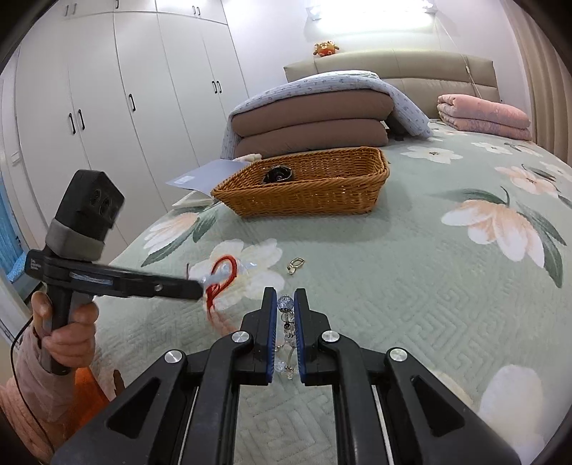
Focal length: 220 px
the surface at (173, 66) ↔ the surface at (387, 205) distance (mm)	1728
the surface at (178, 390) depth estimate (mm)	53
the surface at (173, 66) z-depth (mm)	1079
greater camera distance (the surface at (336, 208), the surface at (153, 293))	surface at (336, 208)
deeper of the surface at (421, 242) and the surface at (387, 205)	surface at (387, 205)
the surface at (463, 145) depth estimate (mm)	547
